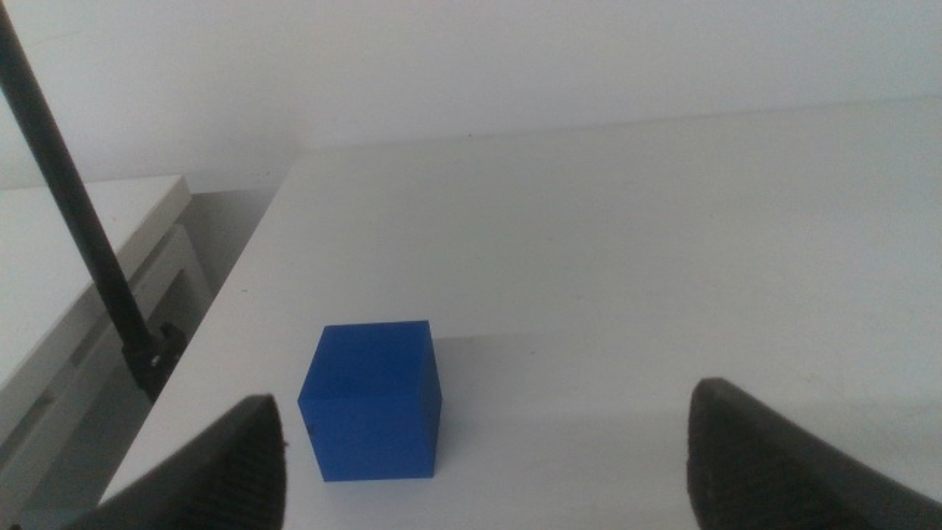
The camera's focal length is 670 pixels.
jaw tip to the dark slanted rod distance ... 370 mm
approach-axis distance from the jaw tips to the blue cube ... 116 mm
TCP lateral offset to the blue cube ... 42 mm to the left
